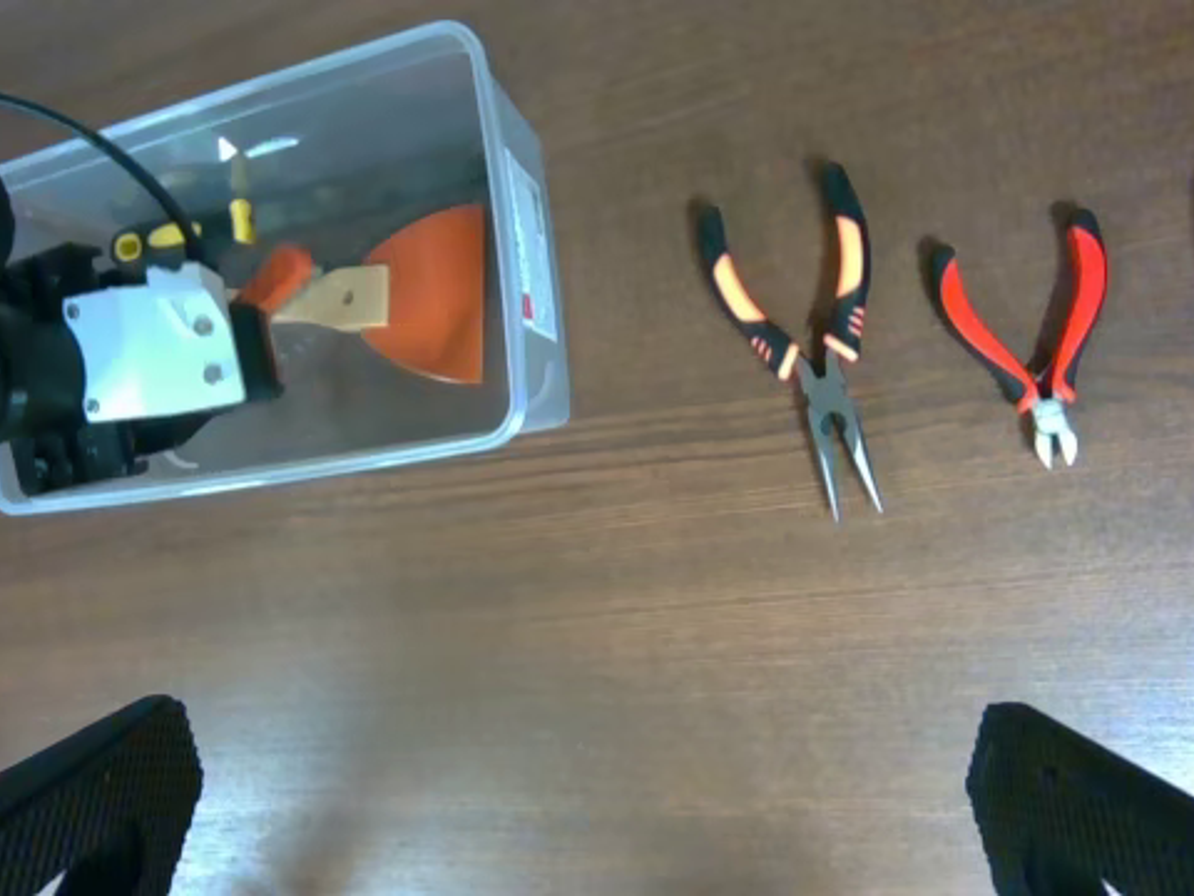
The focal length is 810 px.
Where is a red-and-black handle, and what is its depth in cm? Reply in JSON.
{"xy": [774, 347], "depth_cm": 38.4}
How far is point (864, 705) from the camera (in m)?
0.39
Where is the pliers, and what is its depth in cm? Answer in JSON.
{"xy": [829, 406], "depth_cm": 38.0}
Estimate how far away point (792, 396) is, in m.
0.40
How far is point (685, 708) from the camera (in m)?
0.41
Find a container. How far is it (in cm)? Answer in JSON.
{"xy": [376, 135], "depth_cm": 42.1}
